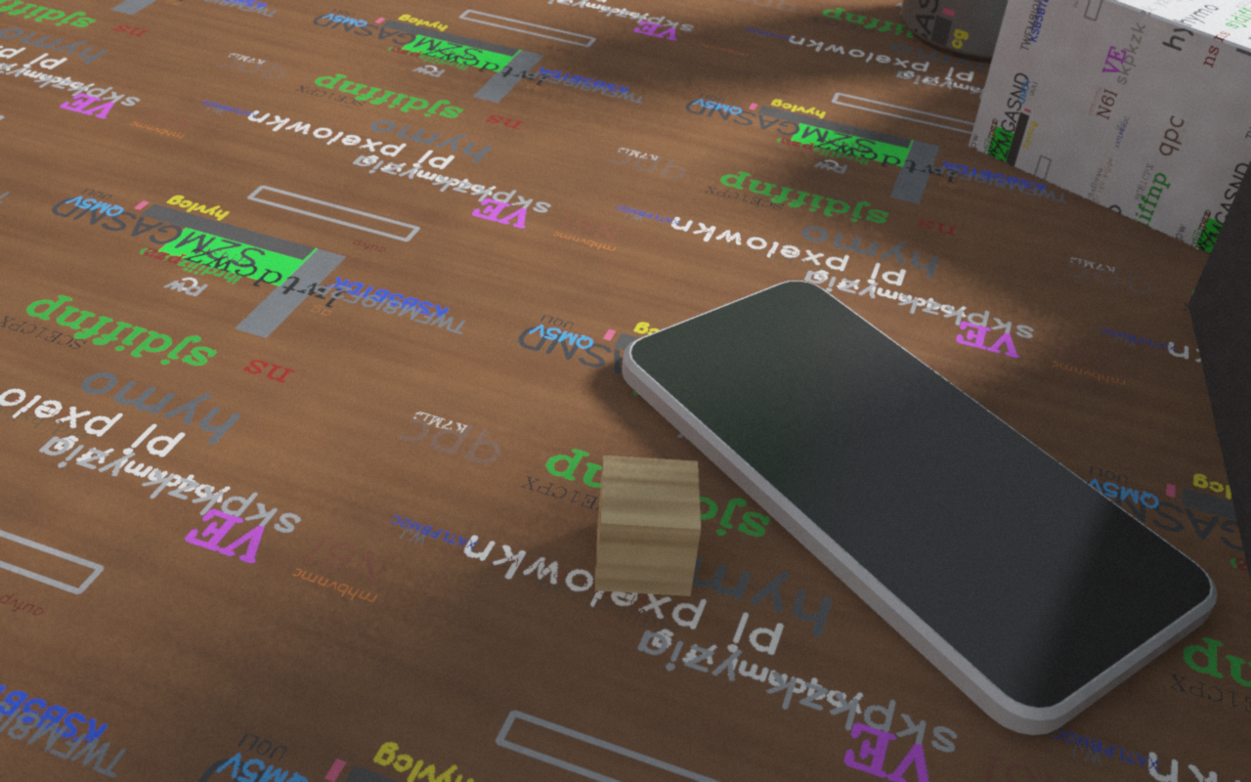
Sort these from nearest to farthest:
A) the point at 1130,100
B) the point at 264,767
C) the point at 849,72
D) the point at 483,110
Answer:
the point at 264,767, the point at 1130,100, the point at 483,110, the point at 849,72

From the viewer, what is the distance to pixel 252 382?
1.119ft

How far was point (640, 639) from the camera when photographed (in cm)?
28.4

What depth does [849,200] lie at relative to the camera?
43.6cm

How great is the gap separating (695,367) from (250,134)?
191 millimetres

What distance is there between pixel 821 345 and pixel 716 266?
2.17 inches

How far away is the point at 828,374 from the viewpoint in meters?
0.348

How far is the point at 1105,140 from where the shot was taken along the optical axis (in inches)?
17.04

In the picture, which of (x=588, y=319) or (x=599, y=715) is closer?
(x=599, y=715)

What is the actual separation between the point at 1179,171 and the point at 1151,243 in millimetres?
25

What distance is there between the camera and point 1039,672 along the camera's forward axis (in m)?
0.275

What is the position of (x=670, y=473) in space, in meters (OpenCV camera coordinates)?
(0.010, 0.019, 0.294)

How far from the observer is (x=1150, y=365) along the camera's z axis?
0.377m

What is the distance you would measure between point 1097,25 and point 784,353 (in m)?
0.166

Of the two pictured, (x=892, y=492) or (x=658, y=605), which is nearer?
(x=658, y=605)

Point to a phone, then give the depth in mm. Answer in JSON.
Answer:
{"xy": [925, 502], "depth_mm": 313}

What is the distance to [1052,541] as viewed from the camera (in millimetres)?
306

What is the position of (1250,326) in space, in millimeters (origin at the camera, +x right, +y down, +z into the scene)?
(166, -17, 345)
